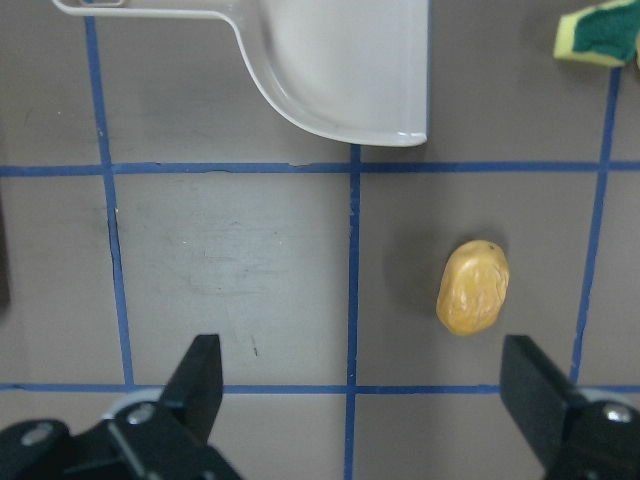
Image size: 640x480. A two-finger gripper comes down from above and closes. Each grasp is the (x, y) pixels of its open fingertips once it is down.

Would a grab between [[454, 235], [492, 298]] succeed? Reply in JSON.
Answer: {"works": false, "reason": "finger_hits_object"}

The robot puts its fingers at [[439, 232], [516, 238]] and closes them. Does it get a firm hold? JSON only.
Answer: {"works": false, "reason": "slips"}

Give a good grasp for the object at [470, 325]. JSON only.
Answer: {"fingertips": [[429, 277], [506, 300]]}

